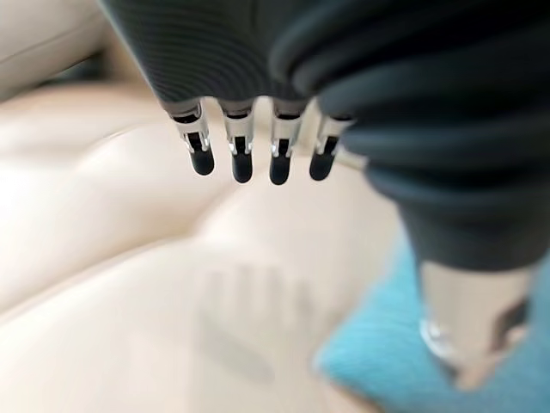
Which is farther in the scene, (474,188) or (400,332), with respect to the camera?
(400,332)

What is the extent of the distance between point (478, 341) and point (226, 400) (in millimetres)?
124

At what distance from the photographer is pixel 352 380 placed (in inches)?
6.45

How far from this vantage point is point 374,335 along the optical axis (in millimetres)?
174

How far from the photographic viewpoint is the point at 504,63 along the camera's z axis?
0.151 feet

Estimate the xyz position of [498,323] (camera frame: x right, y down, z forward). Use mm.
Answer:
(78, 36, 97)

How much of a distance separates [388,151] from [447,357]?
4.78 inches

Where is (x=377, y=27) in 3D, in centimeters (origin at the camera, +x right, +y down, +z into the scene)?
(1.7, -3.4, 4.7)

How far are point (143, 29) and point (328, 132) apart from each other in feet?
0.286

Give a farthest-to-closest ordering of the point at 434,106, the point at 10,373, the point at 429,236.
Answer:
the point at 10,373
the point at 429,236
the point at 434,106

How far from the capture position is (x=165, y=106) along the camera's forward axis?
0.097 metres

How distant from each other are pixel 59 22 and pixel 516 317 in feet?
2.115

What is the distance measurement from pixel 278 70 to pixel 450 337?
0.123 m

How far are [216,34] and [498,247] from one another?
0.084m

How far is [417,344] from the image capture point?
16.4 cm

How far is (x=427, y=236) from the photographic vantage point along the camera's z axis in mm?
73

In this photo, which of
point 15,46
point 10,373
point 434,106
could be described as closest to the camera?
point 434,106

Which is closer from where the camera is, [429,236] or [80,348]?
[429,236]

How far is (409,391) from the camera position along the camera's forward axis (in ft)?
0.509

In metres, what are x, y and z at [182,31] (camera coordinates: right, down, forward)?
(-0.022, -0.043, 0.061)

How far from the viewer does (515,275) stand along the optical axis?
0.078 metres

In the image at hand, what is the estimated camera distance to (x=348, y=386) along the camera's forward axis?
0.534 feet
